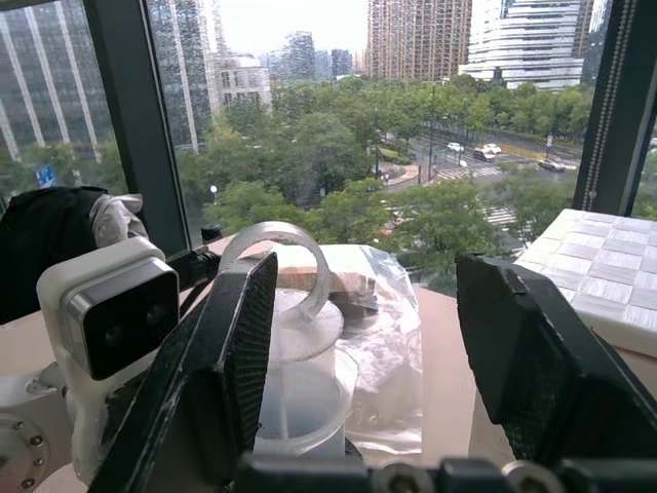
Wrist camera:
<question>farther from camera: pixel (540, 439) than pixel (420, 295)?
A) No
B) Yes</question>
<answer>A</answer>
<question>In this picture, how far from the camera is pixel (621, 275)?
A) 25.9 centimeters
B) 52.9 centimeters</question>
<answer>A</answer>
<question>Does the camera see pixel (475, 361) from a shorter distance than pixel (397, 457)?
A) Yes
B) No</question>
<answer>A</answer>
